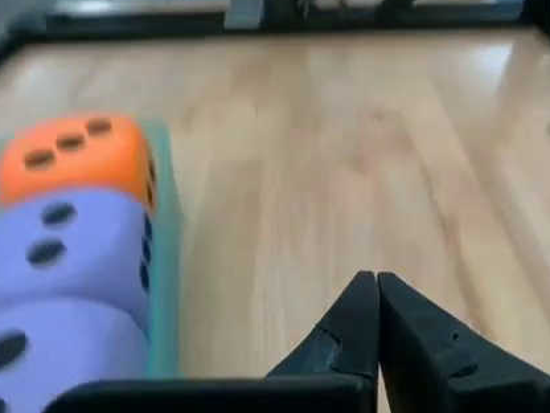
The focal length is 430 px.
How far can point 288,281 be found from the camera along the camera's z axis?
0.29 meters

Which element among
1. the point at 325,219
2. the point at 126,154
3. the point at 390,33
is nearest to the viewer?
the point at 126,154

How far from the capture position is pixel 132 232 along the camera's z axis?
22.8 centimetres

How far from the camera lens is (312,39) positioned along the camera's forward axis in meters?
0.58

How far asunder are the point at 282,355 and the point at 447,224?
6.21 inches

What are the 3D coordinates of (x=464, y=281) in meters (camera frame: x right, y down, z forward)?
(0.127, 0.050, 0.271)

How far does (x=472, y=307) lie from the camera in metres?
0.26

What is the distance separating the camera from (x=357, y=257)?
0.30 meters

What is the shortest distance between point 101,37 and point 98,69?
8.9 centimetres

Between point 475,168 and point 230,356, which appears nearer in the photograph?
point 230,356

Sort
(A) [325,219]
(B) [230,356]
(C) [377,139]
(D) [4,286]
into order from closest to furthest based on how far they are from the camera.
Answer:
(D) [4,286] → (B) [230,356] → (A) [325,219] → (C) [377,139]

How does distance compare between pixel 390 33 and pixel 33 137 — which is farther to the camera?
pixel 390 33

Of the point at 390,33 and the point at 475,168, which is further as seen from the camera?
the point at 390,33

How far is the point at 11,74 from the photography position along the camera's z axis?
1.838 feet

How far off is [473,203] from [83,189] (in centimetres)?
27.2

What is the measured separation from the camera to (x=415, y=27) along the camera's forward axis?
1.884 feet

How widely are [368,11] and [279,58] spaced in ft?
0.52

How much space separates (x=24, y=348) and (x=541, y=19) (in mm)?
659

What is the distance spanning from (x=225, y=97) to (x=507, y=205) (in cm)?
31.2

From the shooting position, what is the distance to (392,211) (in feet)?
1.07

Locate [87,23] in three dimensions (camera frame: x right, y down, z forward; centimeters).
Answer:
(-25.6, -25.4, 63.6)

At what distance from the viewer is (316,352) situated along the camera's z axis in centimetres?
6.5

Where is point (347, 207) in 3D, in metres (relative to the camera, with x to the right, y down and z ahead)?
(0.058, 0.001, 0.336)
